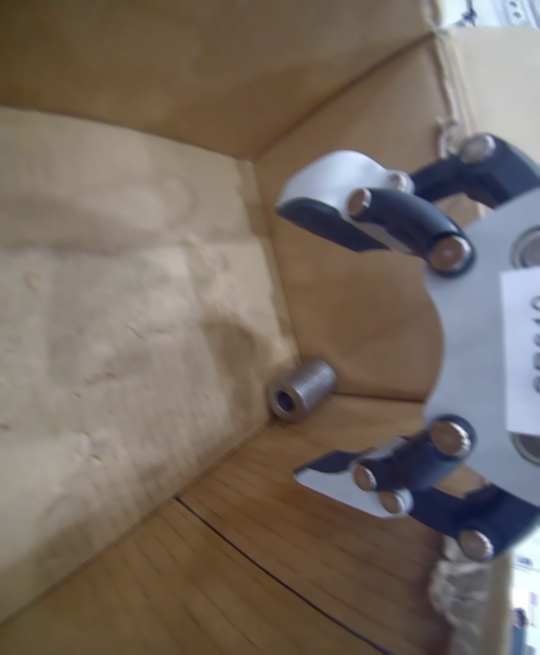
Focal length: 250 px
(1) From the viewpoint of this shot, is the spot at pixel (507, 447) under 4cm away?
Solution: no
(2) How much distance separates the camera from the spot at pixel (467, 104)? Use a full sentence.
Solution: The photo places the spot at pixel (467, 104) at a depth of 13.0cm.
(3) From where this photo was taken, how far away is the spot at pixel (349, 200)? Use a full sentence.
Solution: The range from the camera to the spot at pixel (349, 200) is 7.5cm.
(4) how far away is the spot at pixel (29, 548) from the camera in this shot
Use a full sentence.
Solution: The spot at pixel (29, 548) sits 11.0cm from the camera.
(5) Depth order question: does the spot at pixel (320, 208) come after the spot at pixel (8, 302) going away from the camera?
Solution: no
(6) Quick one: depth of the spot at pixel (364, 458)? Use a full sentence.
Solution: Seen from the camera, the spot at pixel (364, 458) lies at a depth of 8.4cm.
